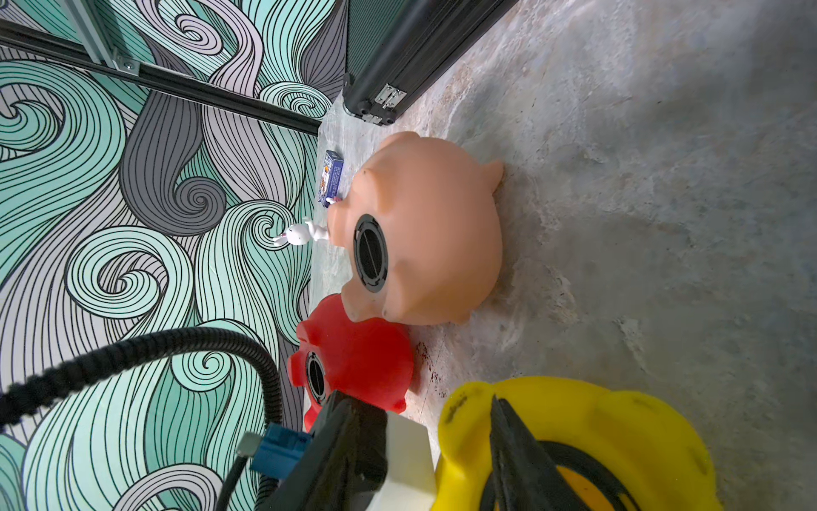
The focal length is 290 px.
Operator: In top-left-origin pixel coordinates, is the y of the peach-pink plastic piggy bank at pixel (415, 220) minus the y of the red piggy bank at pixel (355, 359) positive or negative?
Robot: negative
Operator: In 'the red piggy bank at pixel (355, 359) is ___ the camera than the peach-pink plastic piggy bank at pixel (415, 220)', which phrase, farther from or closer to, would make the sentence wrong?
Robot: closer to
